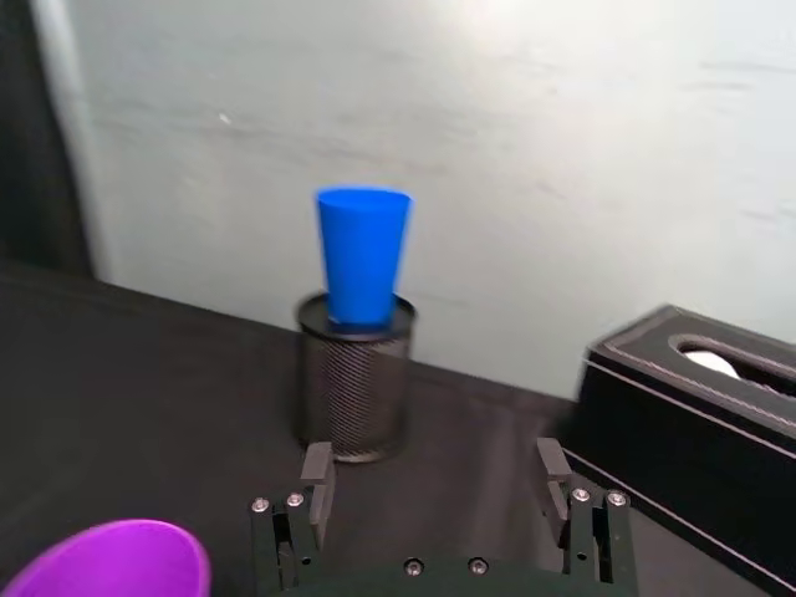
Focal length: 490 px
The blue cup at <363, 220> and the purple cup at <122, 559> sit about 19.5 centimeters from each other.
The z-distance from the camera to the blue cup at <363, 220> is 28.2 centimeters.
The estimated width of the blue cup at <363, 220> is 4.7 centimeters.
